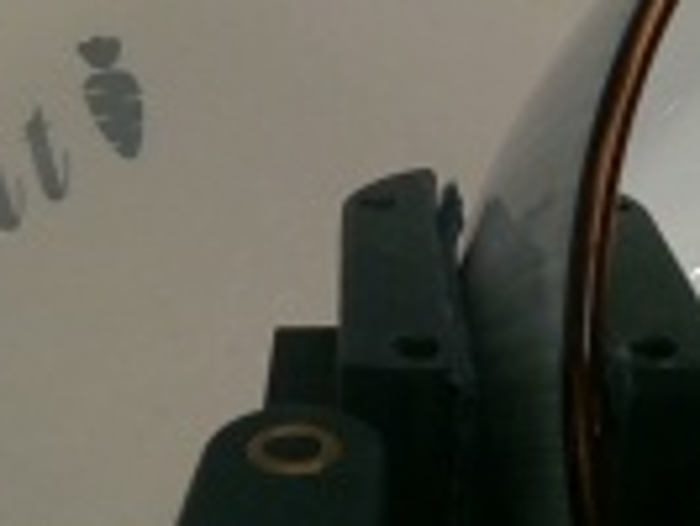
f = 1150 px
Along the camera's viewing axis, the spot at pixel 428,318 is 2.8 in out.
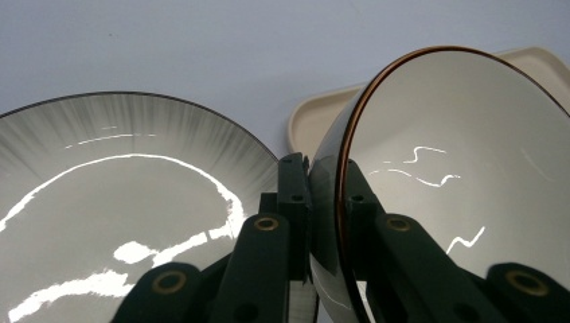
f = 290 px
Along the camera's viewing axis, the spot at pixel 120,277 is 5.6 in out.
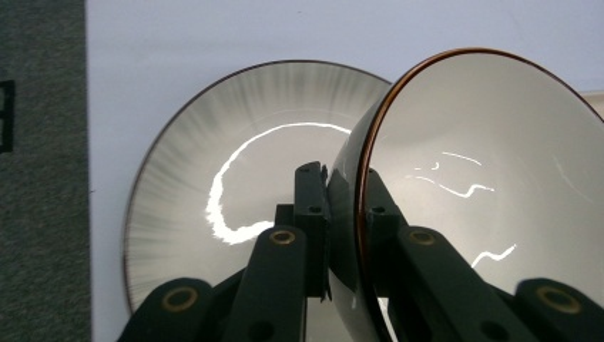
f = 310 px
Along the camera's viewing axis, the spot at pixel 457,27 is 10.7 in out.
